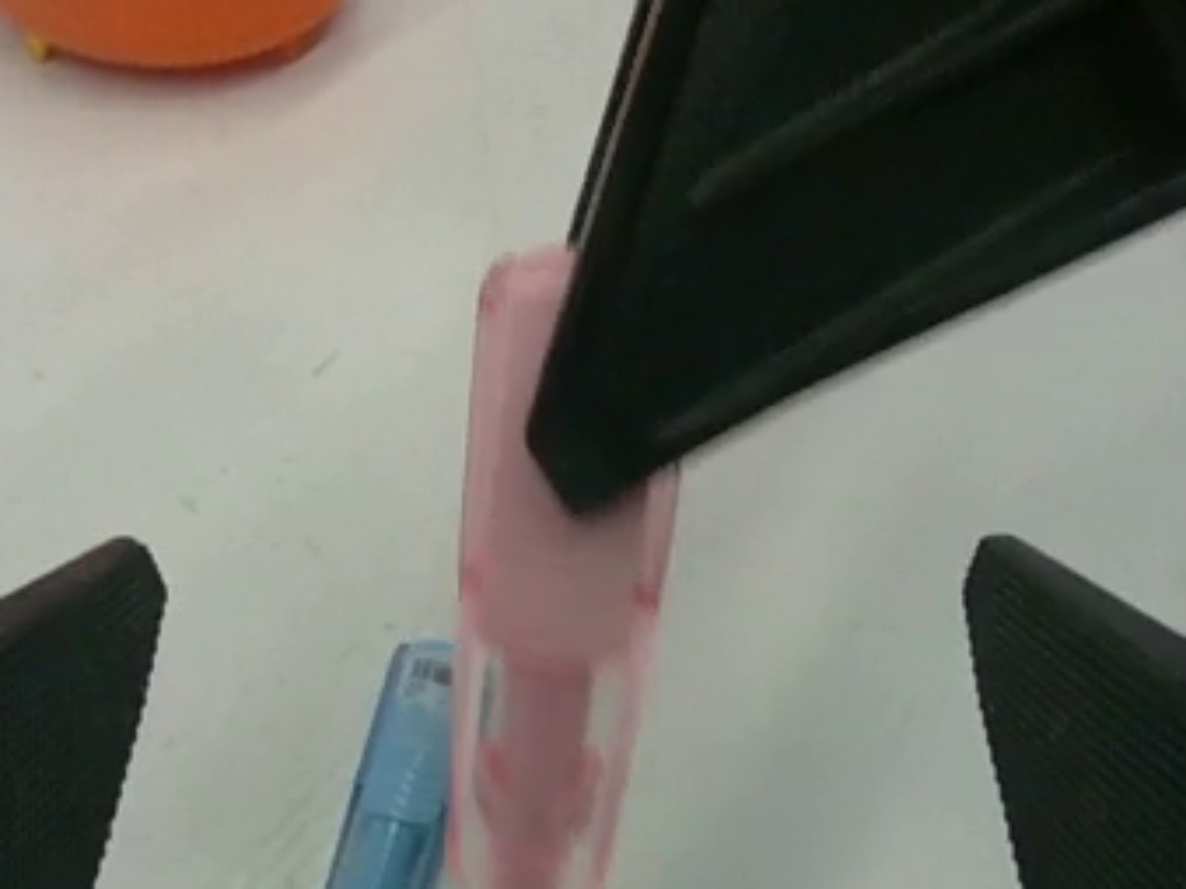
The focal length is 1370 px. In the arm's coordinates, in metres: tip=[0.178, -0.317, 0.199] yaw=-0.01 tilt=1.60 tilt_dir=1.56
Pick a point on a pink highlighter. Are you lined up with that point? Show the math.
Pink highlighter: at (551, 586)
Going straight down, the gripper lands at: (537, 710)
Error right in the picture ≈ 0.000 m
Error up in the picture ≈ 0.008 m
Picture right, in the arm's axes = (cos(yaw), sin(yaw)) = (cos(-0.01), sin(-0.01)) = (1.000, -0.010)
Picture up, in the arm's axes = (-sin(yaw), cos(yaw)) = (0.010, 1.000)
Move = error right · picture right + error up · picture up = 0.000 · (1.000, -0.010) + 0.008 · (0.010, 1.000) = (0.000, 0.008) m
Goal = tip + move = (0.178, -0.317) + (0.000, 0.008) = (0.178, -0.309) m
Distance to move = √(0.000² + 0.008²) = 0.008 m
Lined up (within 0.02 m)? 0.008 < 0.02, so yes
